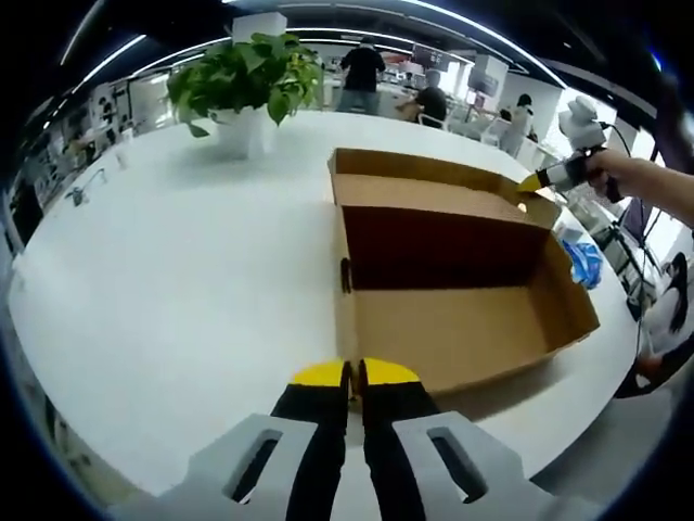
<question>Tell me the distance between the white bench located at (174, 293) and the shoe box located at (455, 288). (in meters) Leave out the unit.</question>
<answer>0.33</answer>
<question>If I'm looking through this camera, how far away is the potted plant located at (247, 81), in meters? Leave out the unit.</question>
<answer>0.29</answer>
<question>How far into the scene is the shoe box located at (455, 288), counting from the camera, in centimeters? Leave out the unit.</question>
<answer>25</answer>
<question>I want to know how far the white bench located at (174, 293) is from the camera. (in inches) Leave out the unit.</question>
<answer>8</answer>
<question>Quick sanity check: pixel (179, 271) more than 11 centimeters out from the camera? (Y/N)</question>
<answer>Y</answer>
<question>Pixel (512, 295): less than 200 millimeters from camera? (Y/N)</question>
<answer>N</answer>
